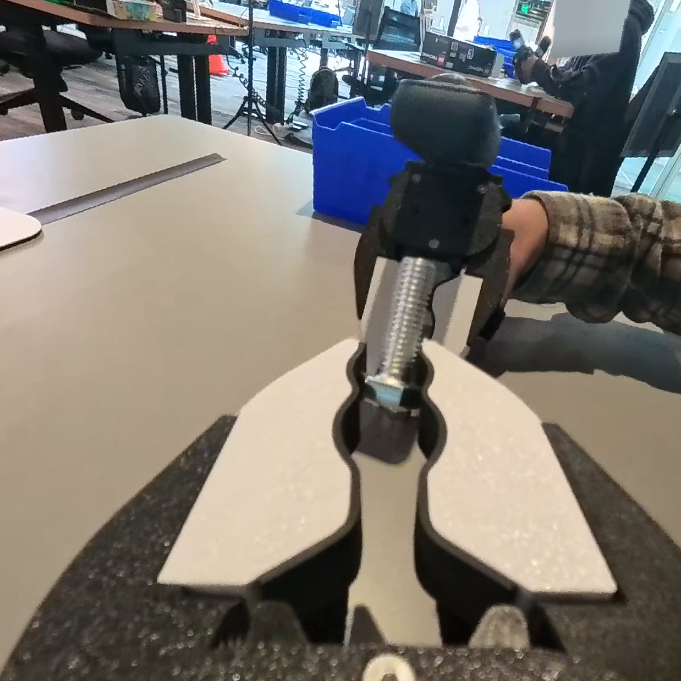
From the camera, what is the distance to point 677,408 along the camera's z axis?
32.6cm

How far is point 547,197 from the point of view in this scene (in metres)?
0.312

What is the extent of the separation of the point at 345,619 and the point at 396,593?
25mm

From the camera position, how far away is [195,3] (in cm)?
278.8

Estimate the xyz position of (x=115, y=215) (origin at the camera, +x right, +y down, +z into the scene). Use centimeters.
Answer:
(-20.4, -11.3, 45.6)

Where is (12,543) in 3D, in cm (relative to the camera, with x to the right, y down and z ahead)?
(-12.9, 8.3, 18.9)

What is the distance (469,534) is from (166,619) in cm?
4.4

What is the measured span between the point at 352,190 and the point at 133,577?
504 millimetres

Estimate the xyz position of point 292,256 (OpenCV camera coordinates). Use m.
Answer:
(-0.041, -0.079, 0.447)

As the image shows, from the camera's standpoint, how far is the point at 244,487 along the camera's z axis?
0.078 metres

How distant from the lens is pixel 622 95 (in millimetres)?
1565

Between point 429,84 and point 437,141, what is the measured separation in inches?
0.86

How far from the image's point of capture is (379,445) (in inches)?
10.05

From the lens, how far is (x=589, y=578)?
58 millimetres

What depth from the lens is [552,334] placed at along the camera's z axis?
395 mm

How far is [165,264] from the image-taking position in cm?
39.7
